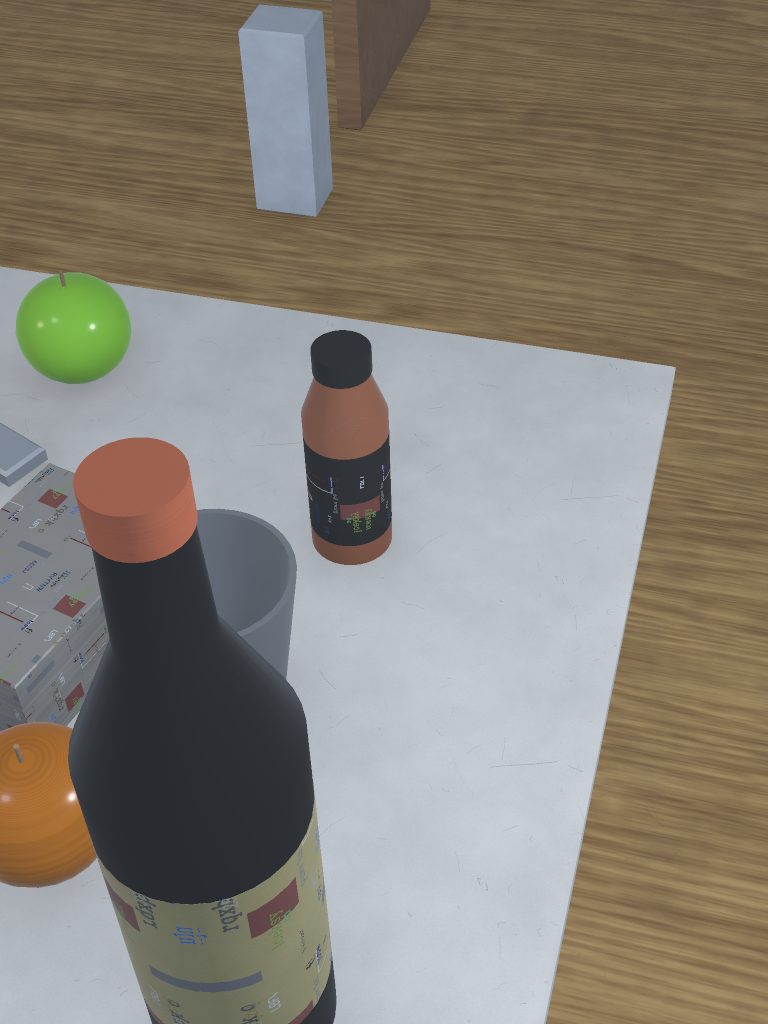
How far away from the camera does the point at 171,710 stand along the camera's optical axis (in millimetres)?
387

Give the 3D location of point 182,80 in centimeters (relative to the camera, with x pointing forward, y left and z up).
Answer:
(273.9, 40.9, 87.6)

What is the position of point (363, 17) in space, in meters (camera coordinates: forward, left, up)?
(2.454, 0.037, 0.899)

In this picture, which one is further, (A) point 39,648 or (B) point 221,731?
(A) point 39,648

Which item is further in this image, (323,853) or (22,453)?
(22,453)

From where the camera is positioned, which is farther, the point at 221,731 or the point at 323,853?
the point at 323,853

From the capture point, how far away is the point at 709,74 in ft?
8.86

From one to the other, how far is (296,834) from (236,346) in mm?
493

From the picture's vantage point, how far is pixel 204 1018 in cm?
48.6

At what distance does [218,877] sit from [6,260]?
2.04 m

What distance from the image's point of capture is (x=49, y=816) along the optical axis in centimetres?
56.2

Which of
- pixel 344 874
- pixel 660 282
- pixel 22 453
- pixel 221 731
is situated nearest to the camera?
pixel 221 731

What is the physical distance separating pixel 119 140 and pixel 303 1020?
7.538 feet

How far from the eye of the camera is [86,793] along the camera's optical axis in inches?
16.21

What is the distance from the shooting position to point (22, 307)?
0.82m

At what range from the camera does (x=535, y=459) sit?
793 mm

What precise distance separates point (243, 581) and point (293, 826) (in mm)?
241

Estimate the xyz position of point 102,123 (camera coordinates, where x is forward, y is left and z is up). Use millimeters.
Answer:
(2622, 547, 755)

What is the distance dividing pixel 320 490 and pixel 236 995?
292mm

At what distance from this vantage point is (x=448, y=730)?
2.154 ft

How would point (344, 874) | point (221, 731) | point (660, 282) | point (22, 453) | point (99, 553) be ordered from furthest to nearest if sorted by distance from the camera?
point (660, 282) > point (22, 453) > point (344, 874) > point (221, 731) > point (99, 553)

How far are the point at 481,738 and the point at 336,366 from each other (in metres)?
0.19

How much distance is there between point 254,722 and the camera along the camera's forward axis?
1.324 ft
